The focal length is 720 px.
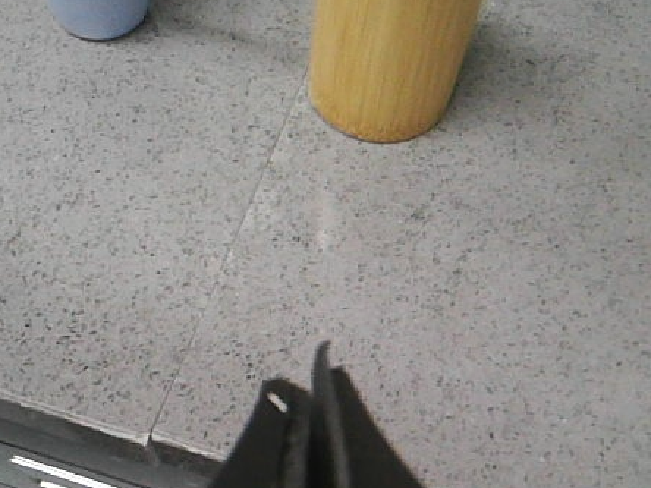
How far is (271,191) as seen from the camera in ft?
1.209

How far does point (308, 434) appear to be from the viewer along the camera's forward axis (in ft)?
0.309

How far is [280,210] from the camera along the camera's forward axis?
1.191ft

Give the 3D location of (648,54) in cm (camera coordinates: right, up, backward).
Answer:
(19.2, 11.3, -44.1)

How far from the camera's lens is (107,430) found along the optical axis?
0.979ft

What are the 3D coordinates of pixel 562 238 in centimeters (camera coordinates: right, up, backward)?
(11.7, 0.3, -36.6)

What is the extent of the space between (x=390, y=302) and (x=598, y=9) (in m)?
0.255

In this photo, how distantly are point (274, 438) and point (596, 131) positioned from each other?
36.1cm

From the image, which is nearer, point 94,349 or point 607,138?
point 94,349

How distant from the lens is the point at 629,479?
11.96 inches

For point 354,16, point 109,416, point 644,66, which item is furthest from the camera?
point 644,66

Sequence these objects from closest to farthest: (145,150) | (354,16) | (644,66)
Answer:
(354,16)
(145,150)
(644,66)

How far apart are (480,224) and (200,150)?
15.0cm

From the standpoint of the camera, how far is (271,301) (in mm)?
335

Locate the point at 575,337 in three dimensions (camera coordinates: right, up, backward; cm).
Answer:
(11.4, -4.3, -33.7)

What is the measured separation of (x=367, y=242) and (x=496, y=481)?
0.122 metres

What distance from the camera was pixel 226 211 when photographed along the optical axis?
0.360m

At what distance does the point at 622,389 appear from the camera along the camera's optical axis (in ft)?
1.065

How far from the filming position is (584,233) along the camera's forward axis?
368mm

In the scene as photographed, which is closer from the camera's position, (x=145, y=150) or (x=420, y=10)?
(x=420, y=10)

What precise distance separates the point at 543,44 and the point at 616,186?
0.353ft

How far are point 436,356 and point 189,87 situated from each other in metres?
0.202
